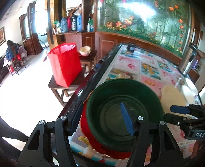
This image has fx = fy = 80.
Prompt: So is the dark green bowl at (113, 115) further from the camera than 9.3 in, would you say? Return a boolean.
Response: False

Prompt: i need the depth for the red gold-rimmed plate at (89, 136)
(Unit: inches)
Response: 5.6 in

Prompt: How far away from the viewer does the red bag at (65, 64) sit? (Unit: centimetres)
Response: 48.3 cm

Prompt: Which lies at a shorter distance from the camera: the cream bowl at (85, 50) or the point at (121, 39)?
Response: The cream bowl at (85, 50)

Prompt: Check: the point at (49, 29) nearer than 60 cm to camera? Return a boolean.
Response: False

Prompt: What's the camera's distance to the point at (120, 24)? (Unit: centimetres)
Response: 99.3 cm

